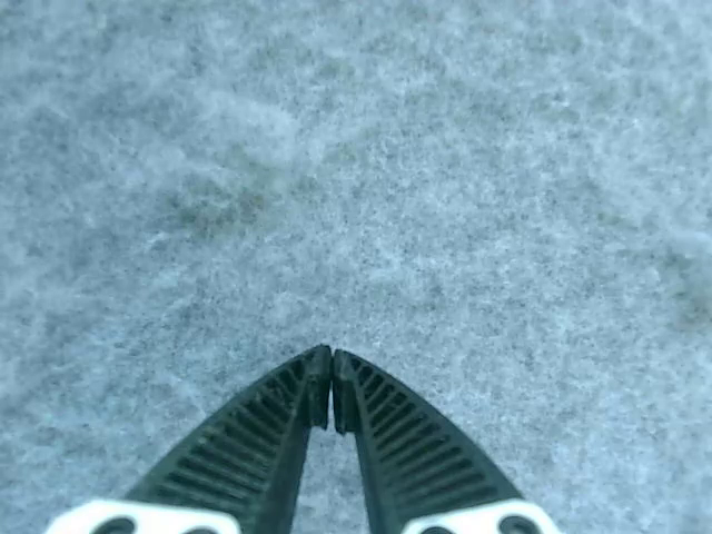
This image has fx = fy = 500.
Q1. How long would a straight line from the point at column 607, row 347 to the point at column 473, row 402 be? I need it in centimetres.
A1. 3.9 cm

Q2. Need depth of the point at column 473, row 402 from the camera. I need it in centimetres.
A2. 13.3 cm

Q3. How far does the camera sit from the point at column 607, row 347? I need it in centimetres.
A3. 13.5 cm

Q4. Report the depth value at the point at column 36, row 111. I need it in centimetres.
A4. 14.7 cm

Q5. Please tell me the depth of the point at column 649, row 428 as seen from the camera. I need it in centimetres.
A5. 13.2 cm

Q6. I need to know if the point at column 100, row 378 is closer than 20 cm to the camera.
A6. Yes

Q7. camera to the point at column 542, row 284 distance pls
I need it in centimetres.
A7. 13.8 cm

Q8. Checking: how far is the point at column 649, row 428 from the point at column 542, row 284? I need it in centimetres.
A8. 4.6 cm

